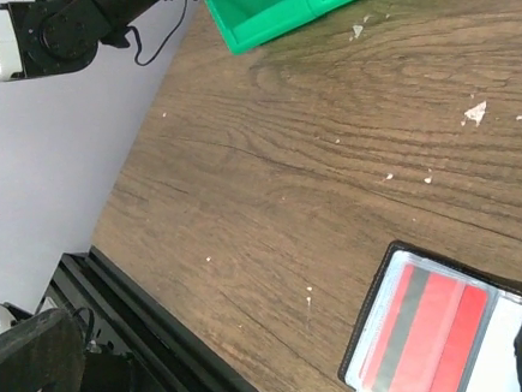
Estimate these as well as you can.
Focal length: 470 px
Q: In the camera image, which side of the card at x=429, y=345 is the hand on: right or left?
A: left
Q: which way vertically in the image should the gripper go to move toward the card at x=429, y=345, down or up?
A: down
Q: Is 0.2 m forward too short, in the sense that the gripper's fingertips would stop short of the card at x=429, y=345? (Y/N)
A: N
